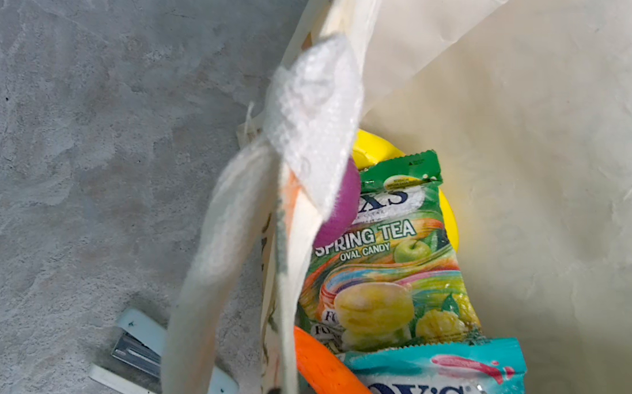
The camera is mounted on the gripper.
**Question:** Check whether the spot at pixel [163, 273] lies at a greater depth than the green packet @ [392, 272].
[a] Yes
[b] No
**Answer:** [a] Yes

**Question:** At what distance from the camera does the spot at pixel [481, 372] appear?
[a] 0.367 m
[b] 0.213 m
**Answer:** [b] 0.213 m

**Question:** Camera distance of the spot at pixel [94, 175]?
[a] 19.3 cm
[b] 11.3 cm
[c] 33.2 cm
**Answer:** [c] 33.2 cm

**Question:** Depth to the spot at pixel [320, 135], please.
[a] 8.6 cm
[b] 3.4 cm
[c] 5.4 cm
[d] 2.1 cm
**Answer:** [a] 8.6 cm

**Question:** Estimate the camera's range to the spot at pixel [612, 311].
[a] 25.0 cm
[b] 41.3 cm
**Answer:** [a] 25.0 cm

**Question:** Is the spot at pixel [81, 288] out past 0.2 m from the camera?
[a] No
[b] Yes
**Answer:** [b] Yes

